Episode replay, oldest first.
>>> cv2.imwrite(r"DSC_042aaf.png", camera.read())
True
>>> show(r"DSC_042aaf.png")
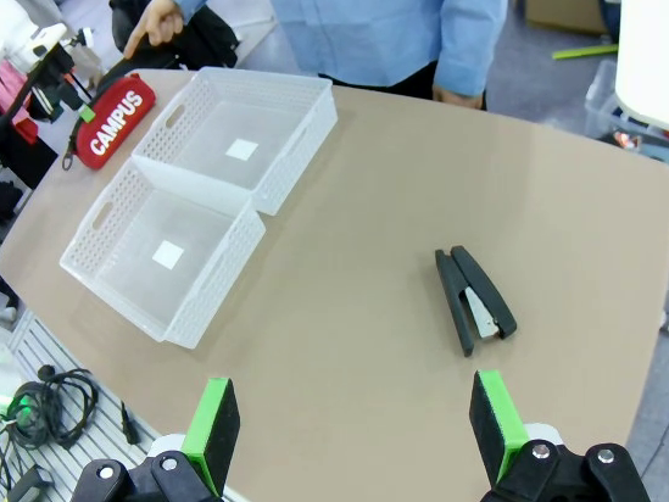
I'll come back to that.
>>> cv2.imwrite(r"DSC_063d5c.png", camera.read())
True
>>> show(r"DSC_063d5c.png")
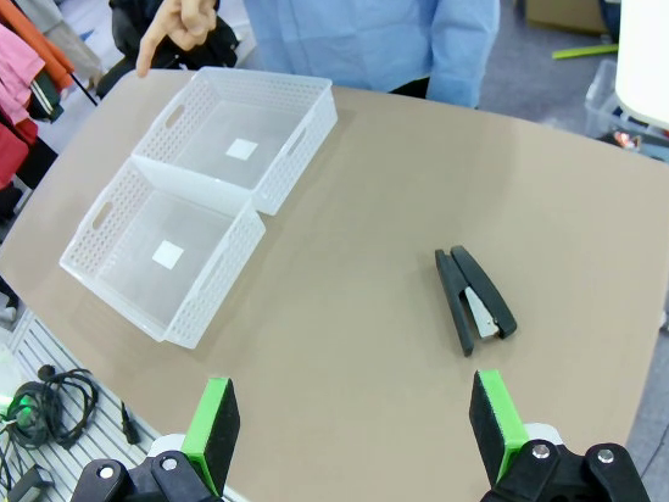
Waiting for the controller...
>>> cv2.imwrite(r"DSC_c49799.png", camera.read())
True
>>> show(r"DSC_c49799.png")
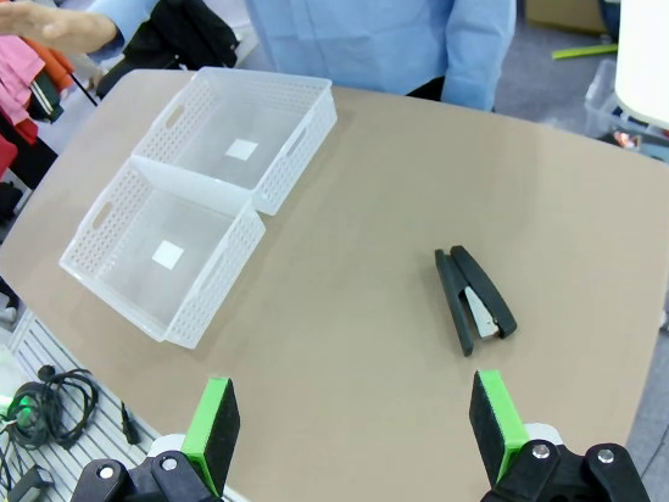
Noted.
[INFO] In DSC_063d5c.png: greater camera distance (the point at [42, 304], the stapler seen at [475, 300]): The point at [42, 304].
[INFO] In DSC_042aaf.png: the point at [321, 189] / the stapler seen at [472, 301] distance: 27.0 cm.
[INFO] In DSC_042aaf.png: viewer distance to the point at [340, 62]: 72.7 cm.
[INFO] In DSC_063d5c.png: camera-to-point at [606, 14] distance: 156.7 cm.
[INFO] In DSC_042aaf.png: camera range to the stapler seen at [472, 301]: 45.5 cm.
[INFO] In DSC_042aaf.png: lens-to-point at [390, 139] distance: 62.1 cm.
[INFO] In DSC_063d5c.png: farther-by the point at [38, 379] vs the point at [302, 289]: 24.4 cm.
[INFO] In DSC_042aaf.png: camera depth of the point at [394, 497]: 40.0 cm.
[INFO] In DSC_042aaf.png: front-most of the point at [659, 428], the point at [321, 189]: The point at [321, 189].
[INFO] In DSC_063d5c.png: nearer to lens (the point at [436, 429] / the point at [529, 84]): The point at [436, 429].
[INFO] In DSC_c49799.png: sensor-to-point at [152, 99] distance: 88.6 cm.
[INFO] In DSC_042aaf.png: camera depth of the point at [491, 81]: 185.1 cm.
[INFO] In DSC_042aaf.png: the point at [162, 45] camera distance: 208.1 cm.
